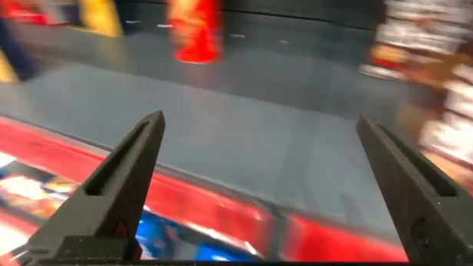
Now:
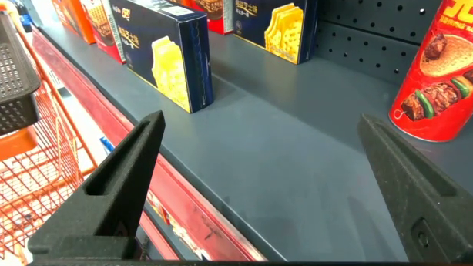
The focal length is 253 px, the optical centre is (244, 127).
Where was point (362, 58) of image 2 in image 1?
hidden
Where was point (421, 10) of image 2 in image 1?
out of view
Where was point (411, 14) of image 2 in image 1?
out of view
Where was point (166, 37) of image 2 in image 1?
out of view
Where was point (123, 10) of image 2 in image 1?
out of view
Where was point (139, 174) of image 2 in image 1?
on the gripper
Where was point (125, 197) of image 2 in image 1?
on the gripper
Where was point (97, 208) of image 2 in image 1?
on the gripper
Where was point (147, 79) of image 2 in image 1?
out of view
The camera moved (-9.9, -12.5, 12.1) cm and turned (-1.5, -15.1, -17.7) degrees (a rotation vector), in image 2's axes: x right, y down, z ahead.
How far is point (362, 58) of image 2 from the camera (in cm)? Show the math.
Same point in image 1: hidden, so can't triangulate
Depth by eye ≈ 38.4 cm
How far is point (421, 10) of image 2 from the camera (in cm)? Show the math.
Same point in image 1: out of view, so can't triangulate
Depth by eye ≈ 30.4 cm
